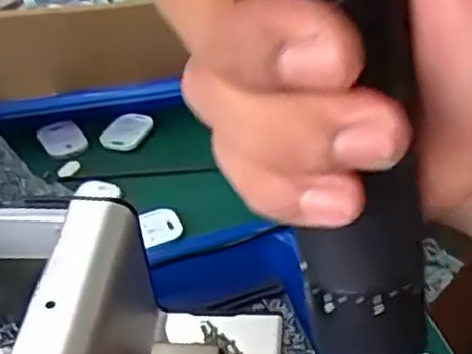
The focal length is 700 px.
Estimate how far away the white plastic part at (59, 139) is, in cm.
51.9
